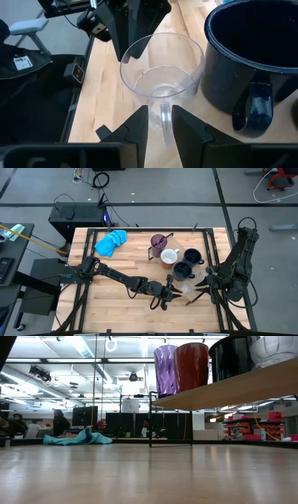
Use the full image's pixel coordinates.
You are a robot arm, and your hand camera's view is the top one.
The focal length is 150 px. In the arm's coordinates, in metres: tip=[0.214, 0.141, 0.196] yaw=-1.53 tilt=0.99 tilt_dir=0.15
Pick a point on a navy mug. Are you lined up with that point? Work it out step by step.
Navy mug: at (253, 51)
Going straight down, the gripper lands at: (171, 160)
Gap right in the image: about 0.116 m
Gap up in the image: about 0.096 m
Image right, in the arm's axes = (cos(yaw), sin(yaw)) = (cos(-1.53), sin(-1.53)) = (0.041, -0.999)
Image up, in the arm's axes = (-sin(yaw), cos(yaw)) = (0.999, 0.041)
Move = gap right * image right + gap up * image up = 0.116 * (0.041, -0.999) + 0.096 * (0.999, 0.041) = (0.101, -0.112) m
Goal = tip + move = (0.214, 0.141) + (0.101, -0.112) = (0.315, 0.029) m
Length of the move = sqrt(0.101^2 + (-0.112)^2) = 0.151 m
Lined up (within 0.02 m)? 0.151 >= 0.02, so no
